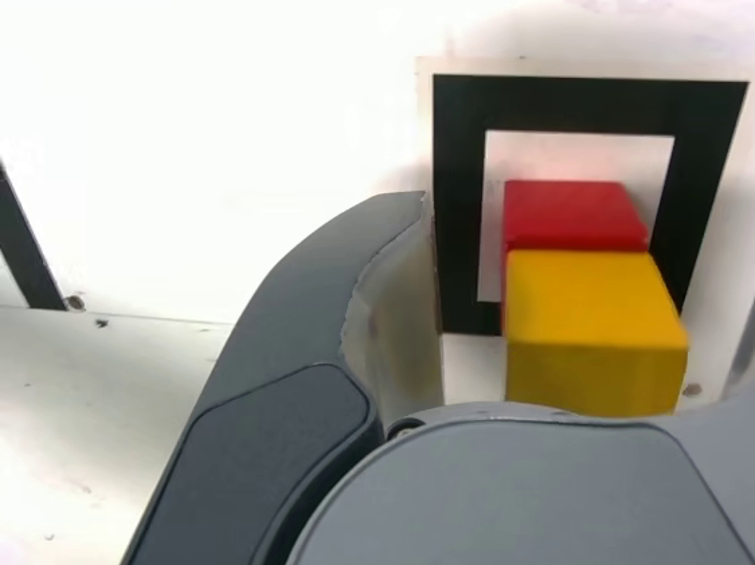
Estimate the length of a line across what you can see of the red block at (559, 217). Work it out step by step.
Physical size: about 4.1 cm
Edge pixels: (503, 223), (634, 209)
Apparent size = sqrt((634 - 503)^2 + (223 - 209)^2) = 132 px
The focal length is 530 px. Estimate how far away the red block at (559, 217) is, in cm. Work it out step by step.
Distance from the camera = focal length * physical size / apparent size = 530 * 4.1 / 132 = 16.5 cm
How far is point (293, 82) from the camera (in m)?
0.175
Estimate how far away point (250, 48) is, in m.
0.171
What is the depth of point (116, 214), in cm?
21.0
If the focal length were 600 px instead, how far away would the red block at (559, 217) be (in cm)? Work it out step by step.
Distance from the camera = focal length * physical size / apparent size = 600 * 4.1 / 132 = 18.6 cm
